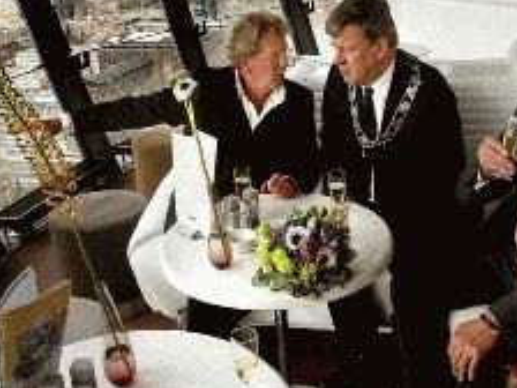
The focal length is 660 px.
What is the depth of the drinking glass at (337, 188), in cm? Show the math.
Endpoints: (335, 167), (339, 204)
Actual size ≈ 13.0 cm
Size in the image = √((339 − 335)² + (204 − 167)²) = 37 px
Depth = focal length × actual size / size in the image = 660 × 13.0 / 37 = 231.9 cm
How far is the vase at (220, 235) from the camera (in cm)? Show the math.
Endpoints: (220, 202), (219, 269)
Actual size ≈ 21.5 cm
Size in the image = √((220 − 219)² + (269 − 202)²) = 67 px
Depth = focal length × actual size / size in the image = 660 × 21.5 / 67 = 211.8 cm
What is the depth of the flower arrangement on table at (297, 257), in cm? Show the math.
Endpoints: (252, 251), (354, 251)
Actual size ≈ 30.3 cm
Size in the image = 354 − 252 = 102 px
Depth = focal length × actual size / size in the image = 660 × 30.3 / 102 = 196.1 cm
